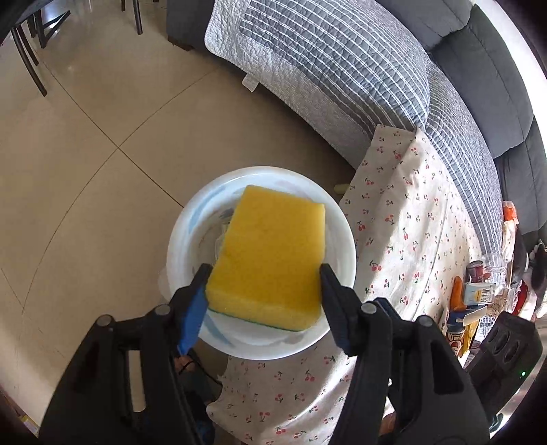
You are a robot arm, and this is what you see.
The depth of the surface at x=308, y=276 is 106mm.
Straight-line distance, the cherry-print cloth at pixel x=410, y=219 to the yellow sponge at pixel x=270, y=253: 246mm.
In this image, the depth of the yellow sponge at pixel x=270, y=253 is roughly 113mm.
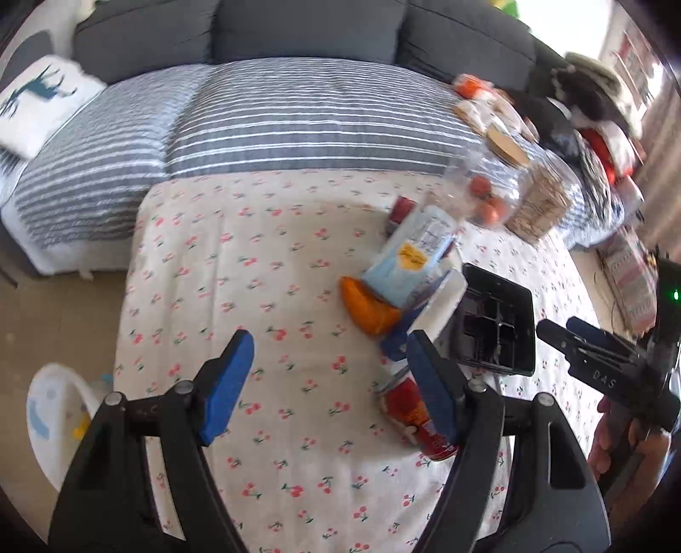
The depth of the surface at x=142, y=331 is 216mm.
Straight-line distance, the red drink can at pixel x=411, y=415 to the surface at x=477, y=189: 307mm.
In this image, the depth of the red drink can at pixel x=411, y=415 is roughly 171mm.
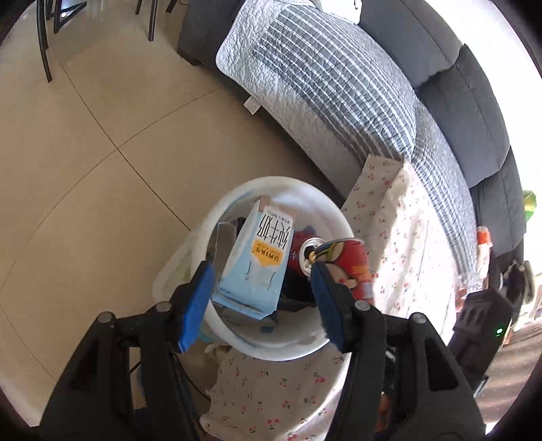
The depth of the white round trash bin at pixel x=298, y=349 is 168mm.
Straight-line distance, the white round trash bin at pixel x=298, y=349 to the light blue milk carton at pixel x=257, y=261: 99mm.
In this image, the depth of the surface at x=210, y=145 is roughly 524mm.
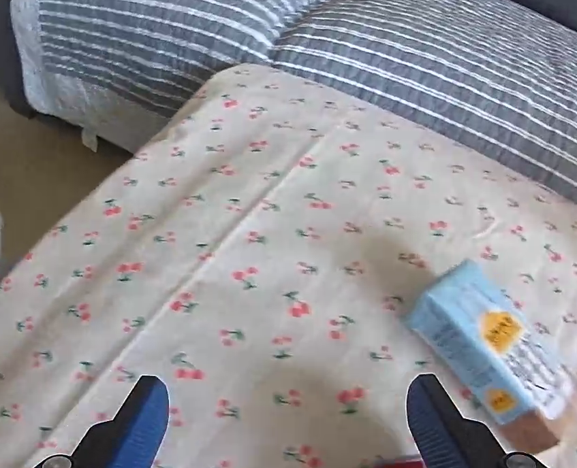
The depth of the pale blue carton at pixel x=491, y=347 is 200mm.
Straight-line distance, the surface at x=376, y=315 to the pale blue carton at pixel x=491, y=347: 74mm.
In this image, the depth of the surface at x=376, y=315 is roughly 249mm.
